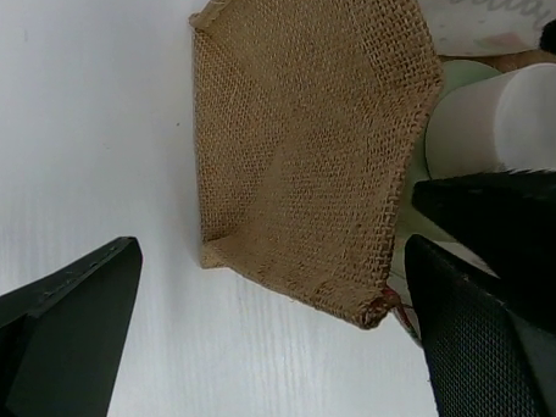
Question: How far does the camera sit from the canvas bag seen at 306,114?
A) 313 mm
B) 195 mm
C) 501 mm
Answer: B

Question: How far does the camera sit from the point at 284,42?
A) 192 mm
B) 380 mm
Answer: A

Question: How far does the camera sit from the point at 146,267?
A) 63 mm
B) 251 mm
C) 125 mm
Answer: B

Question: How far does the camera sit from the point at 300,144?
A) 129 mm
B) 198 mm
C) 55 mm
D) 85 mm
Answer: B

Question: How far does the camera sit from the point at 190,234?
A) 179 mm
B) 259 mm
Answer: B

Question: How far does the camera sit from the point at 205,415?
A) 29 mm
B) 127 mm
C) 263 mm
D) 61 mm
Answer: C

